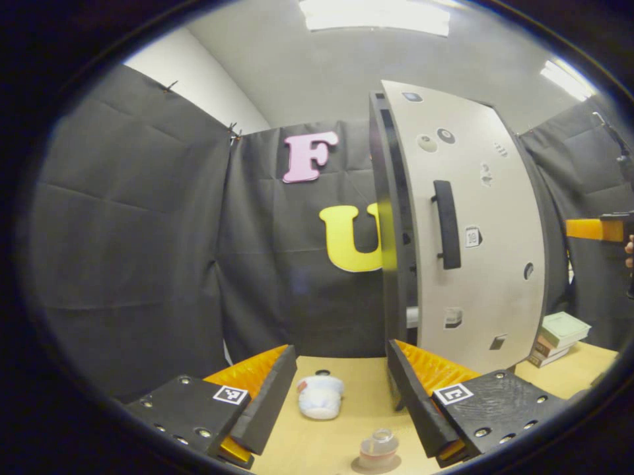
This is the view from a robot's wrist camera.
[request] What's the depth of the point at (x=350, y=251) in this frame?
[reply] About 0.850 metres.
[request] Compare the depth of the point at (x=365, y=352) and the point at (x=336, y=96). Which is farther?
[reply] The point at (x=336, y=96).
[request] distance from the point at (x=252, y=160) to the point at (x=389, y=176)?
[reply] About 0.940 metres.
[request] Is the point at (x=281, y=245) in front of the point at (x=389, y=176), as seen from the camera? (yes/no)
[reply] No.
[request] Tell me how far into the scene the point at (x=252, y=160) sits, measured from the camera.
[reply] About 1.080 metres.
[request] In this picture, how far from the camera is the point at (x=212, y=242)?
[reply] About 0.954 metres.
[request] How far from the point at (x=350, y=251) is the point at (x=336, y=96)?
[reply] About 2.269 metres.
